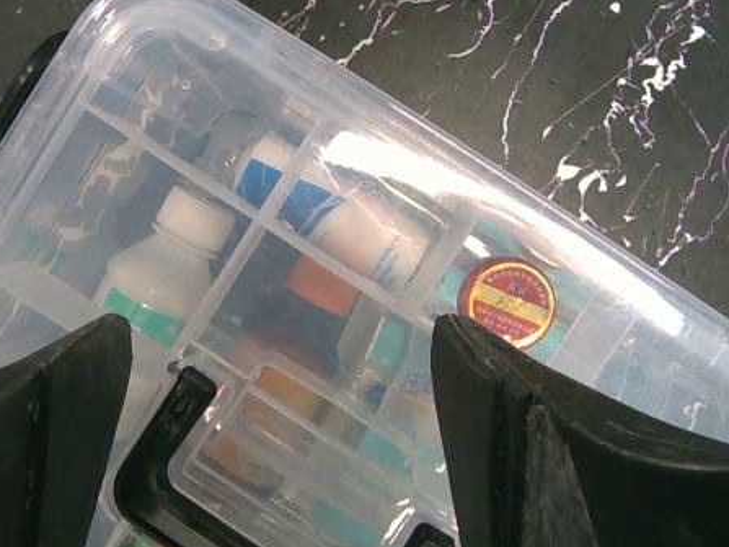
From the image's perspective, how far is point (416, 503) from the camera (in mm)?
161

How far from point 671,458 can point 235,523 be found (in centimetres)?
12.0

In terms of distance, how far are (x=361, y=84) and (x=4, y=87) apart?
20.6 cm

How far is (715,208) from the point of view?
0.953 feet

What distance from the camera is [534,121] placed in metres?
0.284

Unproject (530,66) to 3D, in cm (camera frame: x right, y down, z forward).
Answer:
(7.2, -9.0, 28.3)

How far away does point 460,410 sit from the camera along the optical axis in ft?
0.409

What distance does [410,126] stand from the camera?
0.153 metres

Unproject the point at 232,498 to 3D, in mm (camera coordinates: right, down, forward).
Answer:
(-33, 55, 157)

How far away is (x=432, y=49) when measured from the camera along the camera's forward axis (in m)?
0.280

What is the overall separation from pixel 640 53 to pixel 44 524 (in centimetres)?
28.6

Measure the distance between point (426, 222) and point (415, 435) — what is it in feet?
0.174

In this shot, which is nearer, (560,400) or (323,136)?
(560,400)

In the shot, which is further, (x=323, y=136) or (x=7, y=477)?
(x=323, y=136)

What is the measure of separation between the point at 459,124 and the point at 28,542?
9.31 inches

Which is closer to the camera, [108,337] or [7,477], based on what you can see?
[7,477]

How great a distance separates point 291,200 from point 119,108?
4.7cm

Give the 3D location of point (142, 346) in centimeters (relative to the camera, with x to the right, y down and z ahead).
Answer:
(-5.5, 1.8, 15.7)

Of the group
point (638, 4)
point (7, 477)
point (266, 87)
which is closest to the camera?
point (7, 477)

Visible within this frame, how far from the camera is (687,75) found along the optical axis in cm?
28.6

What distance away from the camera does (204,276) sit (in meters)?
0.156

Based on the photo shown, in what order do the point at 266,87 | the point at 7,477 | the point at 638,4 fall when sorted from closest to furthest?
the point at 7,477 → the point at 266,87 → the point at 638,4

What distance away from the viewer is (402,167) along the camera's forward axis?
15.5 centimetres
